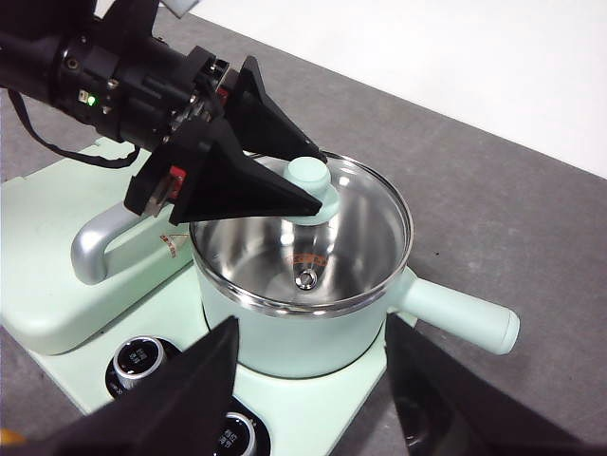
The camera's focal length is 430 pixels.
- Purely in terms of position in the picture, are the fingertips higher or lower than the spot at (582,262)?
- Lower
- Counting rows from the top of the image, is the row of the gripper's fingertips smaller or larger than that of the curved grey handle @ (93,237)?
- Larger
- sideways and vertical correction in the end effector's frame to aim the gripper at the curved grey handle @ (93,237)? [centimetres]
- 15.5 cm to the left, 4.6 cm down
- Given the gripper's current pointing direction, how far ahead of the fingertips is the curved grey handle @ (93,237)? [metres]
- About 0.178 m
